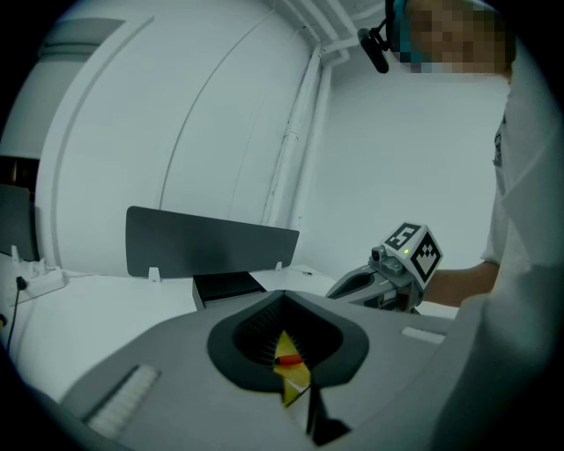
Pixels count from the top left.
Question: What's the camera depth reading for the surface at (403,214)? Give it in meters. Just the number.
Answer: 0.611

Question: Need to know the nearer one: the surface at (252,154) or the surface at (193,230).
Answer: surface at (193,230)

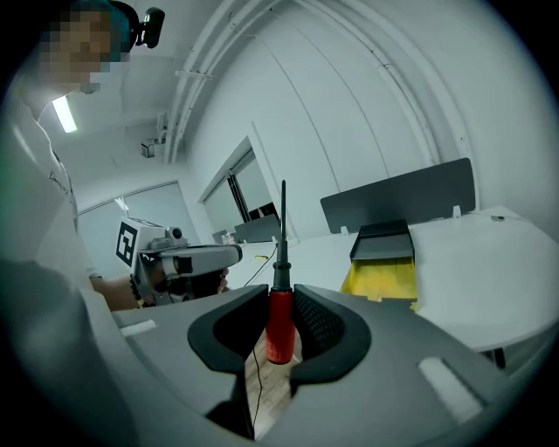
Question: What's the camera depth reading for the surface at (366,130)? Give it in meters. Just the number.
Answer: 0.563

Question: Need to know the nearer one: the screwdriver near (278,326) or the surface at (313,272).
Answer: screwdriver near (278,326)

